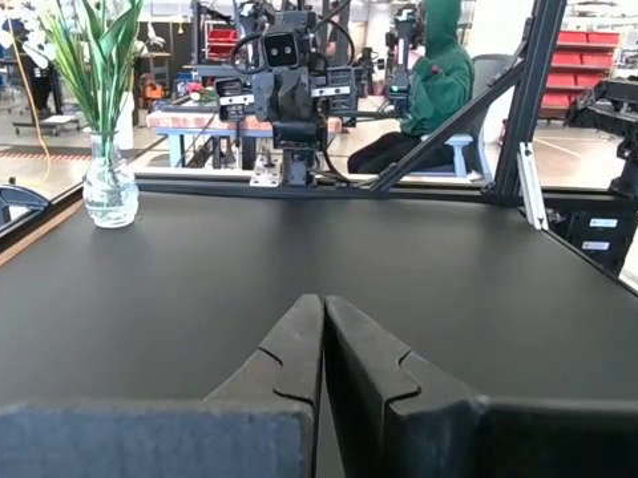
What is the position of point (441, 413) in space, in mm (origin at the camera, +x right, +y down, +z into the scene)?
(13, 19, 47)

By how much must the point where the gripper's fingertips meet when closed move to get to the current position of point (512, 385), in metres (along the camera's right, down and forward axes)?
(0.151, 0.097, 0.242)

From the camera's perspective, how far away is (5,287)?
437 mm

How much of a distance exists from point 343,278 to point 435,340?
0.439ft

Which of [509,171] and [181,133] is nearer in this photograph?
[509,171]

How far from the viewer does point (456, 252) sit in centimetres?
57.3

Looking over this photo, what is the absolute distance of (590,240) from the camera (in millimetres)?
821

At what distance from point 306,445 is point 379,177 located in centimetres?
75.6

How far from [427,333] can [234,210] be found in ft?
1.266

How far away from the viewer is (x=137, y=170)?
816mm

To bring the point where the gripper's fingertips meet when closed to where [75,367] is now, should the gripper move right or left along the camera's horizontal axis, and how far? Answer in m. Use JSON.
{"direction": "left", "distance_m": 0.201}

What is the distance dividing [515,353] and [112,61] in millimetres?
550

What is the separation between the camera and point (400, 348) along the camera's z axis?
0.076m

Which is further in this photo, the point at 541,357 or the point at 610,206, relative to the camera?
the point at 610,206

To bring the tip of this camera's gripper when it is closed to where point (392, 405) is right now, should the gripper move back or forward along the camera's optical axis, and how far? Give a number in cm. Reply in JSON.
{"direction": "back", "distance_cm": 5.1}

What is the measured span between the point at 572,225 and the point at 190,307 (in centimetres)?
70.4

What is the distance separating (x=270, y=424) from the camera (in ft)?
0.113

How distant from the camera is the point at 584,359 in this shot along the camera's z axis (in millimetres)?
388

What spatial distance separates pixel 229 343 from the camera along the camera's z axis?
1.235ft

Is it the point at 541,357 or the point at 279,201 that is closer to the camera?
the point at 541,357

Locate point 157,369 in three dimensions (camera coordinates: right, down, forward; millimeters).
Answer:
(-132, 106, 338)

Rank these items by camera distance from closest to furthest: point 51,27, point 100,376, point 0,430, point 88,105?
1. point 0,430
2. point 100,376
3. point 51,27
4. point 88,105

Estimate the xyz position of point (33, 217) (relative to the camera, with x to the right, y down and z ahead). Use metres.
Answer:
(-0.412, -0.032, 0.587)

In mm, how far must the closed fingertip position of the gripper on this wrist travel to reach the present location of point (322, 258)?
431

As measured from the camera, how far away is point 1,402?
0.967 feet

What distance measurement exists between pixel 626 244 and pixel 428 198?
0.389m

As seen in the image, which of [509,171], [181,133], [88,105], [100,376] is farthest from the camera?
[181,133]
